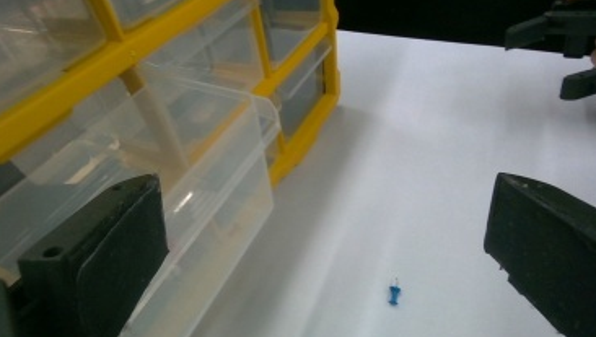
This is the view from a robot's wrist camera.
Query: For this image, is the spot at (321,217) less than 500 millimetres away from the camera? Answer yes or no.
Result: Yes
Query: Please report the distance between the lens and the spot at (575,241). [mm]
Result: Around 65 millimetres
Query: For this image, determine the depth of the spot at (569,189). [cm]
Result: Around 34.9 centimetres
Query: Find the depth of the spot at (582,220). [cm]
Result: Around 6.8 centimetres
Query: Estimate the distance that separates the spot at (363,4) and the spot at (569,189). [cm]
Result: Around 50.4 centimetres
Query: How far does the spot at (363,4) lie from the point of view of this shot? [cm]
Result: Around 69.1 centimetres
